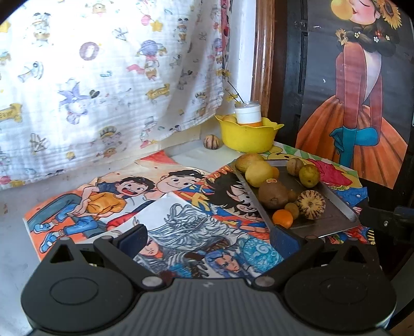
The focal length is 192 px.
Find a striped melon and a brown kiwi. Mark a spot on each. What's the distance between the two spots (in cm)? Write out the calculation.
Striped melon: pixel (311, 205), depth ≈ 28.4 cm
Brown kiwi: pixel (273, 194), depth ≈ 30.7 cm
Difference in the image plane ≈ 6.5 cm
Depth difference = 30.7 − 28.4 = 2.3 cm
Straight-line distance = √(difference in the image plane² + depth difference²) = √(6.5² + 2.3²) = 6.9 cm
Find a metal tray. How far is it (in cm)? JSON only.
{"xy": [334, 207], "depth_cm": 33.4}
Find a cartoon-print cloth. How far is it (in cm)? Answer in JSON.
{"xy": [103, 77], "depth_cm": 25.0}
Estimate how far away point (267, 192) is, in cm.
31.4
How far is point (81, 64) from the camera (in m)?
0.21
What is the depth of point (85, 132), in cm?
25.8
